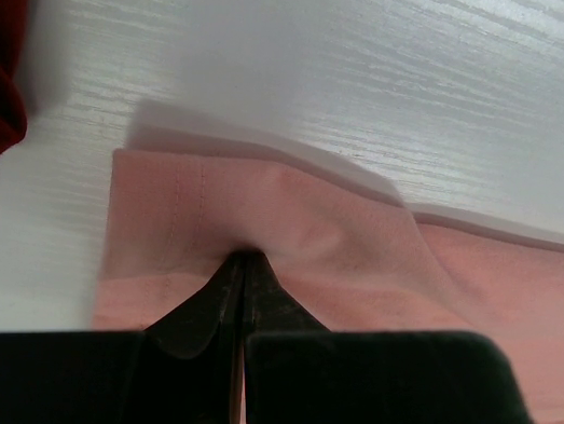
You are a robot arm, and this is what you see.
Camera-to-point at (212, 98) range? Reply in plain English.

Seen from the camera, the point at (212, 98) lies at a depth of 0.115 m.

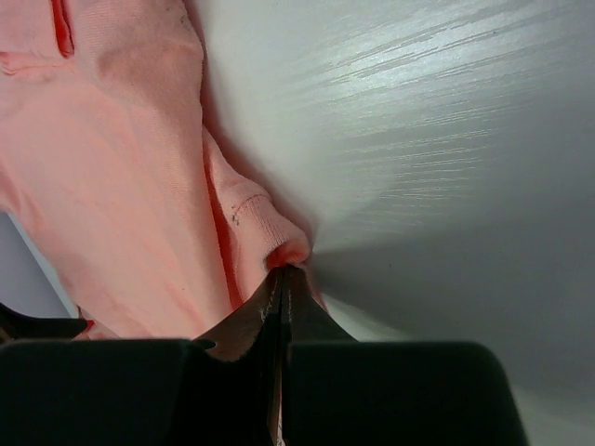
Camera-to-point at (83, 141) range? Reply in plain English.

Seen from the camera, the point at (83, 141) lies at a depth of 0.222 m.

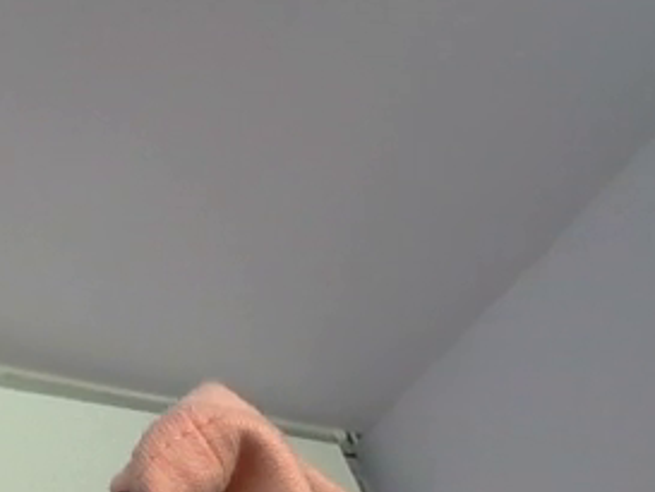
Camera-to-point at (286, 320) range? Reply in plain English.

Seen from the camera, the point at (286, 320) lies at a depth of 1.078 m.

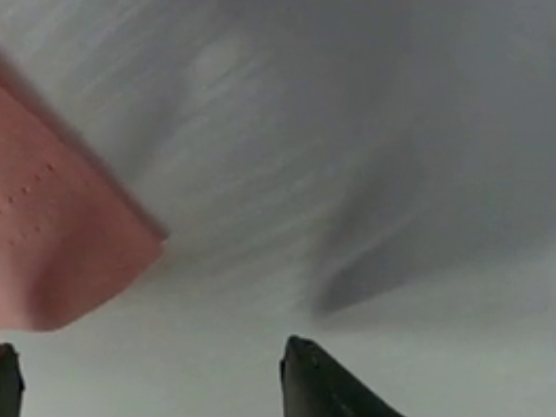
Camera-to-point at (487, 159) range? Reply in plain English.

Seen from the camera, the point at (487, 159) lies at a depth of 0.129 m.

